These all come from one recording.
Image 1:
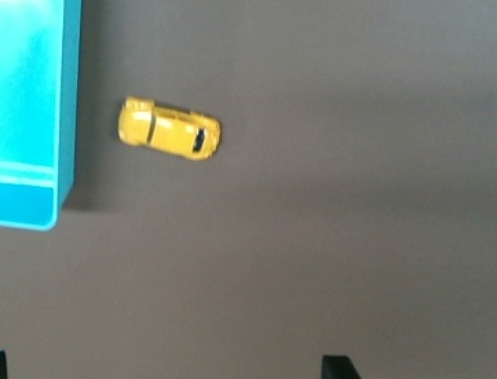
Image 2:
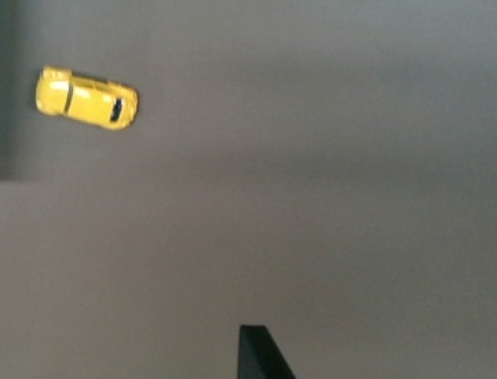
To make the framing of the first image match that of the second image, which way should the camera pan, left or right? right
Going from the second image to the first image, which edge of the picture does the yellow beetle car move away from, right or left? left
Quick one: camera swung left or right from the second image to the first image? left
